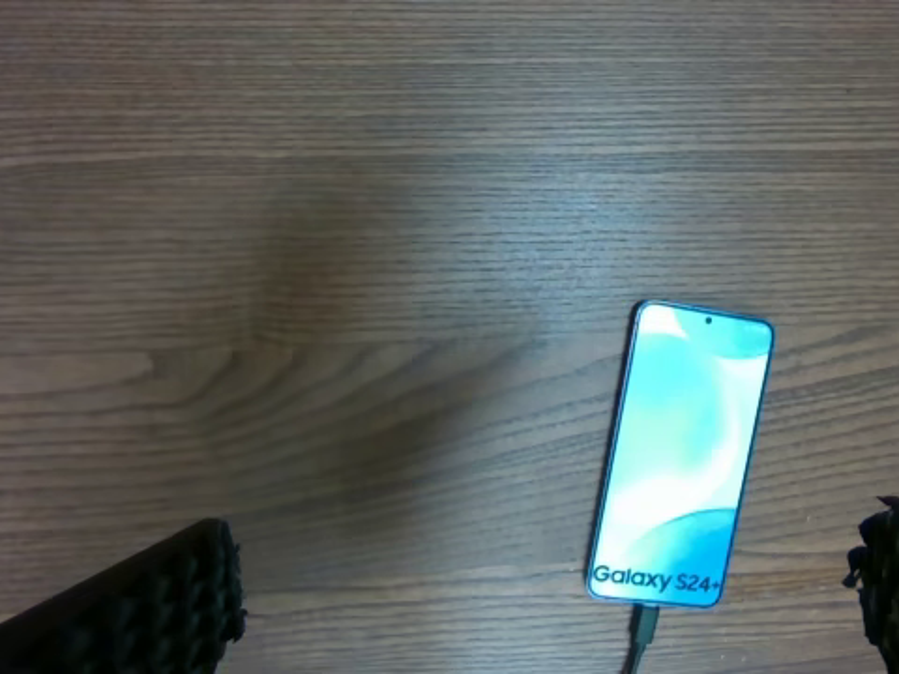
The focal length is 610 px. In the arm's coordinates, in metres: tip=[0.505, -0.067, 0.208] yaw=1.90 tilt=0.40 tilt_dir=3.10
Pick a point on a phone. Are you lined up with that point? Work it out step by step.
Phone: pixel (701, 349)
Where the gripper would land: (466, 371)
Offset right in the image ≈ 0.118 m
Offset up in the image ≈ 0.011 m
Image right, in the arm's axes = (cos(yaw), sin(yaw)) = (cos(1.90), sin(1.90)) = (-0.323, 0.946)
Image up, in the arm's axes = (-sin(yaw), cos(yaw)) = (-0.946, -0.323)
Move = offset right · image right + offset up · image up = 0.118 · (-0.323, 0.946) + 0.011 · (-0.946, -0.323) = (-0.049, 0.108) m
Goal = tip + move = (0.505, -0.067) + (-0.049, 0.108) = (0.456, 0.041) m
Length of the move = √((-0.049)² + 0.108²) = 0.119 m
Lined up (within 0.02 m)? 0.119 ≥ 0.02, so no
